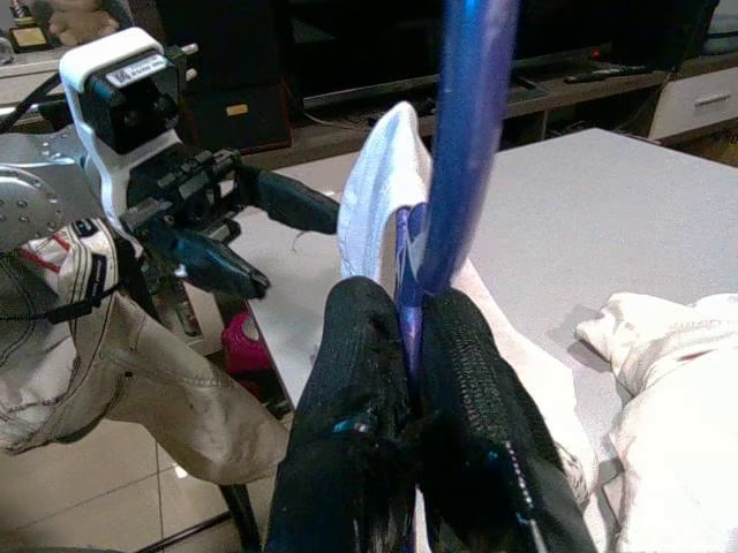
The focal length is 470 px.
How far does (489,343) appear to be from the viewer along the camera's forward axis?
71mm

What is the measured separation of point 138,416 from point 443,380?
0.633 m

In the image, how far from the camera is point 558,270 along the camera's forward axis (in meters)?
0.490

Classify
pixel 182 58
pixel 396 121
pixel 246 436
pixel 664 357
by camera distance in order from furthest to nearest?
1. pixel 246 436
2. pixel 664 357
3. pixel 182 58
4. pixel 396 121

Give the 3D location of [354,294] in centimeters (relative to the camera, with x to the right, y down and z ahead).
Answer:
(-0.2, 0.4, 8.1)

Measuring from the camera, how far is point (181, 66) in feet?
0.754

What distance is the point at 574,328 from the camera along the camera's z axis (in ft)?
1.354

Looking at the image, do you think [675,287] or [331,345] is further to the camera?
[675,287]

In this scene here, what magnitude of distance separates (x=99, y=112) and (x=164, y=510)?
1.073 meters

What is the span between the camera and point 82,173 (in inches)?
10.94

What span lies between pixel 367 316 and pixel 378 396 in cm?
1.6

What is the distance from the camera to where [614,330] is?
377mm

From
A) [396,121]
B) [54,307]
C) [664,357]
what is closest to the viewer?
[396,121]

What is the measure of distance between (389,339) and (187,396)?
1.912 feet

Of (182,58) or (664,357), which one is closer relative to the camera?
(182,58)

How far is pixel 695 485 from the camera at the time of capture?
0.834 ft

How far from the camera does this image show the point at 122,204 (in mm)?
256

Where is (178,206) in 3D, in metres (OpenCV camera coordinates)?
(-0.099, -0.033, 0.238)

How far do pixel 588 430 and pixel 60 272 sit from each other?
0.487m

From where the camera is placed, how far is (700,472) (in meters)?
0.258

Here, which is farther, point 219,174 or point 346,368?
point 219,174

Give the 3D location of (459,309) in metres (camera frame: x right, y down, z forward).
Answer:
(0.015, 0.006, 0.076)

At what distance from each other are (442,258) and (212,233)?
0.207 metres
